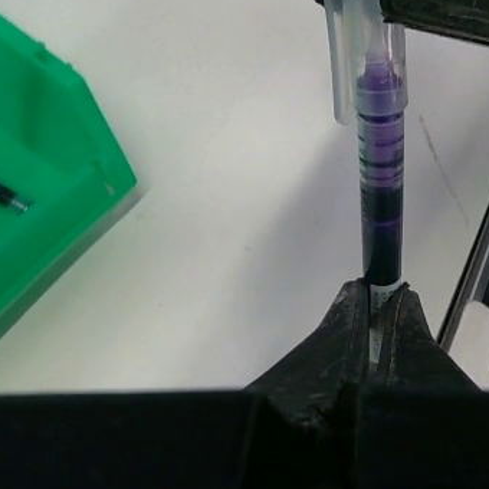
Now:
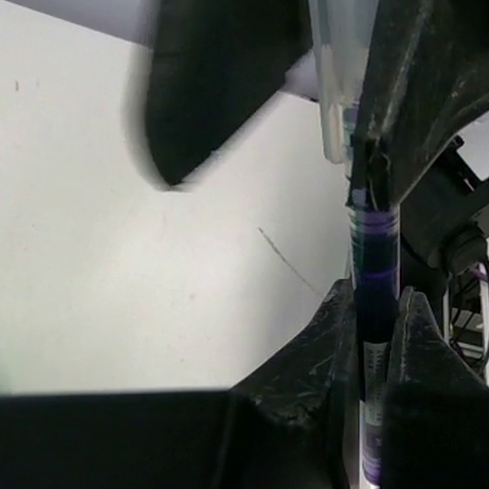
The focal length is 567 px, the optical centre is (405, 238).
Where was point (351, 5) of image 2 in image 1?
moved
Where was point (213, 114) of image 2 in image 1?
moved
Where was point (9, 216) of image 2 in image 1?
[187, 4]
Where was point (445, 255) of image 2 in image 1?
out of view
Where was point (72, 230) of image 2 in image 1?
[244, 44]
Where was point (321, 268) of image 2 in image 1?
[470, 181]
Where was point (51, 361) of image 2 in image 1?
[194, 171]
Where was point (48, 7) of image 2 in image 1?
out of view
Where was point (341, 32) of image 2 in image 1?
moved
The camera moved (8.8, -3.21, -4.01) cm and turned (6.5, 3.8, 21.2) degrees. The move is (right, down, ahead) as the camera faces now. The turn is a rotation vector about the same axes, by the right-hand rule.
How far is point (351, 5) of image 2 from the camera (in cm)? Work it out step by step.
Same point in image 1: it moved, so can't triangulate
Depth by eye ≈ 8.5 cm
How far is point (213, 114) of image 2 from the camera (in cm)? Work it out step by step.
Same point in image 1: it moved, so can't triangulate
Depth by eye ≈ 9.2 cm
